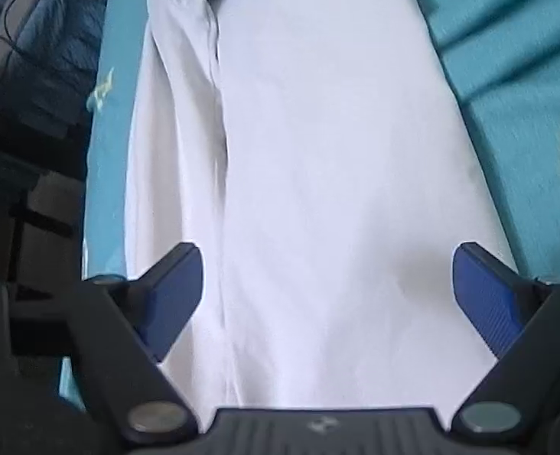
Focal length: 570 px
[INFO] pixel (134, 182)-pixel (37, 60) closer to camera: pixel (134, 182)
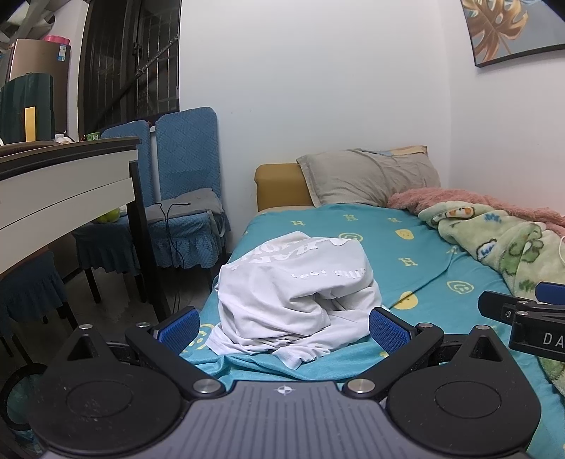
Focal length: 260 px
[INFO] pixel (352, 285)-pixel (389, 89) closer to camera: pixel (352, 285)
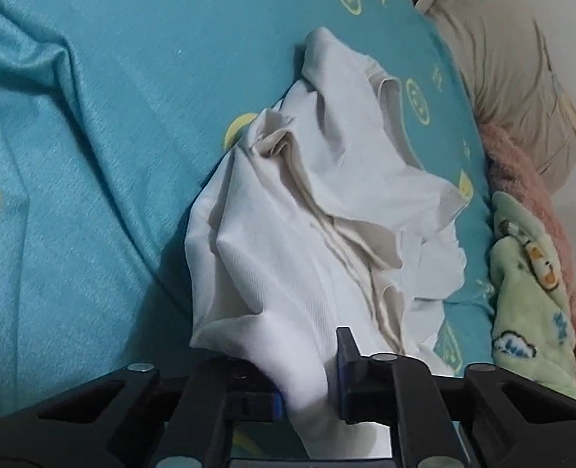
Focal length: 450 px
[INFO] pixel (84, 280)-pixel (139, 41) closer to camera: pixel (84, 280)
